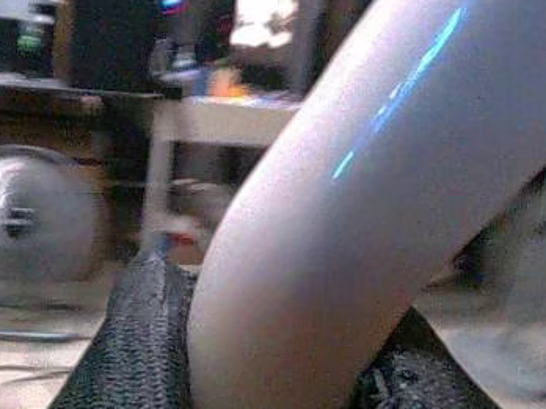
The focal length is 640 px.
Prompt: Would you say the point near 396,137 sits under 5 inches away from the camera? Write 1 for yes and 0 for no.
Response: 1

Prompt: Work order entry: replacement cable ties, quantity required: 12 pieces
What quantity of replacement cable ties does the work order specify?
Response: 12 pieces

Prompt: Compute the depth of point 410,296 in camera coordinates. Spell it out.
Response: three inches

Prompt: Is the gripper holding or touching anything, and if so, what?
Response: The dark textured fingers appear to be around a large, smooth, pale curved object.

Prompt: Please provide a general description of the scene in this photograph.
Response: The photograph shows a cluttered indoor space, with a large, smooth, pale curved object crossing the foreground between two dark textured shapes. A white table or shelf with assorted items stands behind it, and a round, silvery object is visible at the left. Much of the image is blurred.

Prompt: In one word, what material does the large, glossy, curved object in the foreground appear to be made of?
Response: Plastic

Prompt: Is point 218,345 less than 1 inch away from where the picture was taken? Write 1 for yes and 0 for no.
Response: 0

